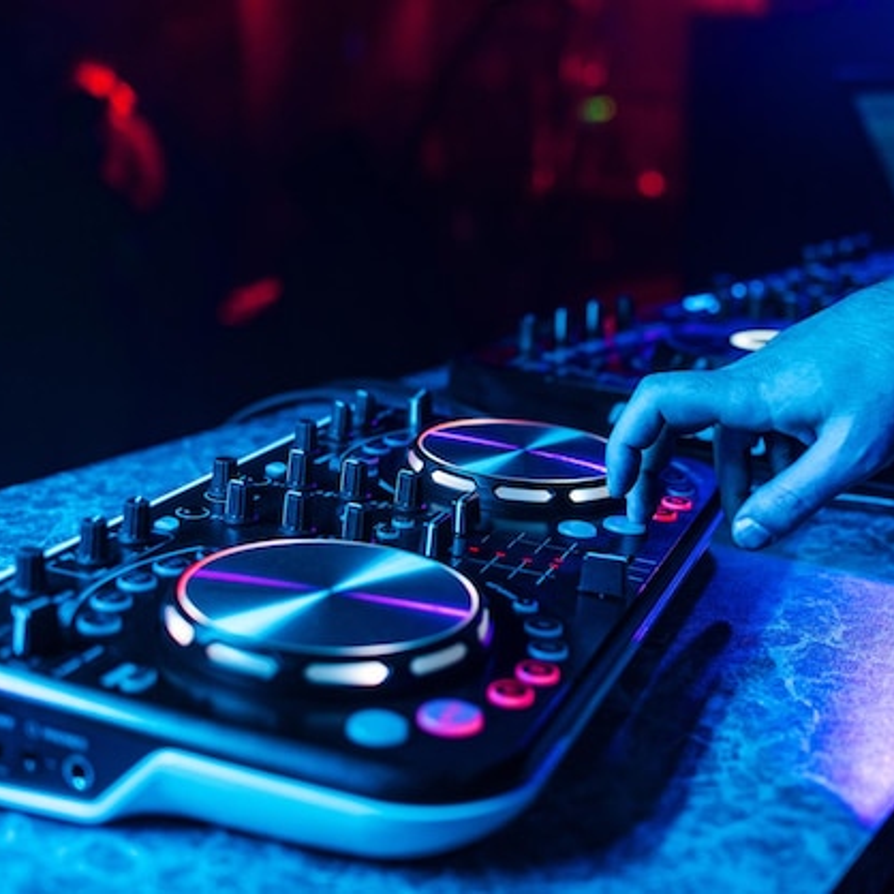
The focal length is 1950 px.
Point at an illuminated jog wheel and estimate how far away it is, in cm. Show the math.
Location: (326, 617)
Edge pixels: (163, 612), (488, 621)
Apparent size = √((488 − 163)² + (621 − 612)²) = 325 px
Physical size ≈ 12.9 cm
Distance from the camera = focal length × physical size / apparent size = 1950 × 12.9 / 325 = 77.4 cm
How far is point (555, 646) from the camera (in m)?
0.794
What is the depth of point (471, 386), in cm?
123.3
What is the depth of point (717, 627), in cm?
94.1
